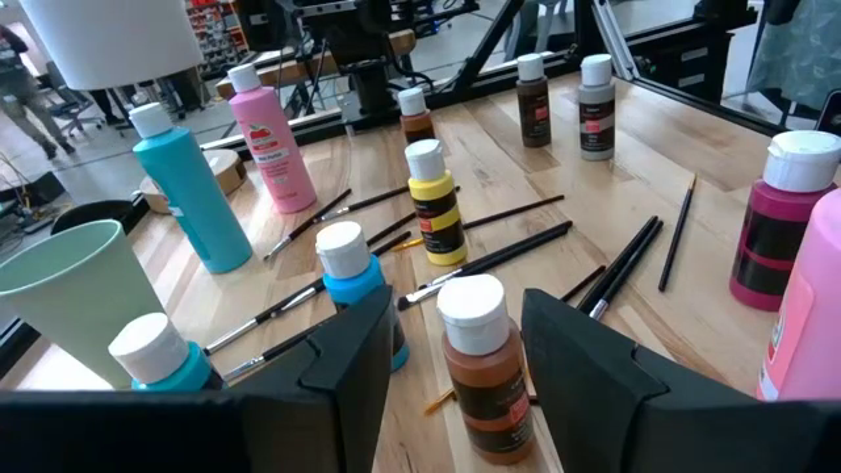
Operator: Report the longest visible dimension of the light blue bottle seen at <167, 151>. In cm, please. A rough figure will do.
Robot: Somewhere around 16 centimeters.
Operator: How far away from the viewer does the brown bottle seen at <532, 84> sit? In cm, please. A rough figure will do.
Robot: I'd say 47 centimeters.
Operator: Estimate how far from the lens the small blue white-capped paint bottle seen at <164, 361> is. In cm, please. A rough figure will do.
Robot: About 21 centimeters from the camera.
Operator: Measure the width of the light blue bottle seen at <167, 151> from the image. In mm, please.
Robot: 44 millimeters
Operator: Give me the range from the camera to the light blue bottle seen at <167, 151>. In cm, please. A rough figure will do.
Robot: About 36 centimeters.
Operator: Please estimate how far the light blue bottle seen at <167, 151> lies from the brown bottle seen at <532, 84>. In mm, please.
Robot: It comes to 368 millimeters.
